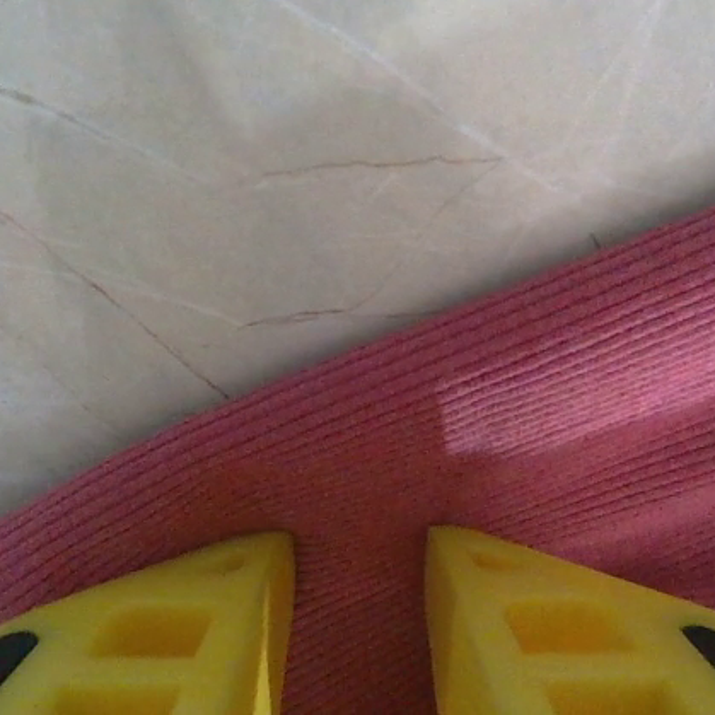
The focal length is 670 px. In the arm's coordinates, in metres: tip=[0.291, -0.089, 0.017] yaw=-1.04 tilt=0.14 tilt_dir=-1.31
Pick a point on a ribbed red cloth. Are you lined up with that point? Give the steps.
Ribbed red cloth: at (674, 415)
Going straight down, the gripper lands at: (357, 561)
Gap right in the picture ≈ 0.040 m
Gap up in the picture ≈ 0.023 m
Picture right, in the arm's axes = (cos(yaw), sin(yaw)) = (cos(-1.04), sin(-1.04)) = (0.506, -0.862)
Picture up, in the arm's axes = (-sin(yaw), cos(yaw)) = (0.862, 0.506)
Move = gap right · picture right + gap up · picture up = 0.040 · (0.506, -0.862) + 0.023 · (0.862, 0.506) = (0.040, -0.023) m
Target = tip + move = (0.291, -0.089) + (0.040, -0.023) = (0.331, -0.112) m
Length of the move = √(0.040² + (-0.023)²) = 0.046 m
Lined up (within 0.02 m)? 0.046 ≥ 0.02, so no
